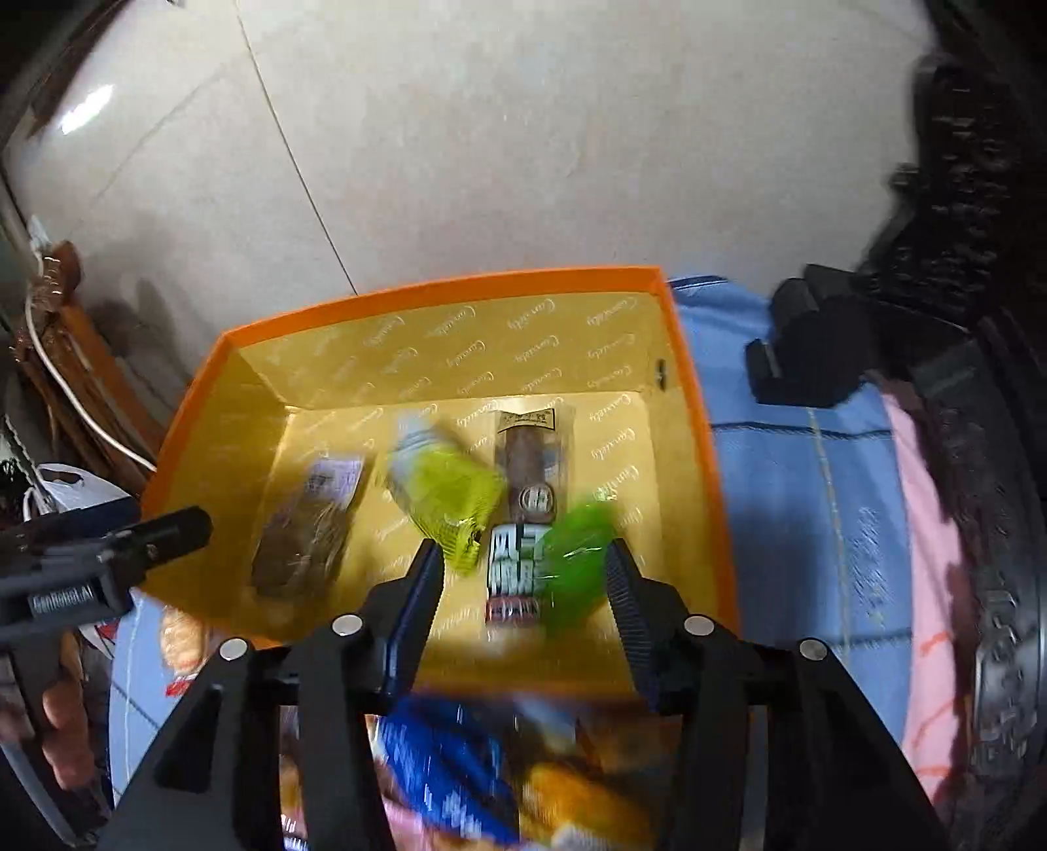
Q1. Is the small bright green packet at (576,562) down or up from the box at (694,419), going by the image?
A1. Down

Q2. Which horizontal direction in the frame leads the black-and-white lettered bar to the box at (694,419)?
A2. Right

Q3. Toward the cloth at (805,498): must the small bright green packet at (576,562) shift left or right in the frame?
A3. Right

Q4. Is the width of the yellow-green packet at (451,504) under 9 centimeters?
A4. Yes

Q5. With the yellow-green packet at (451,504) as the goal, is the required motion of the box at (694,419) to the left or to the right in the image?
A5. Left

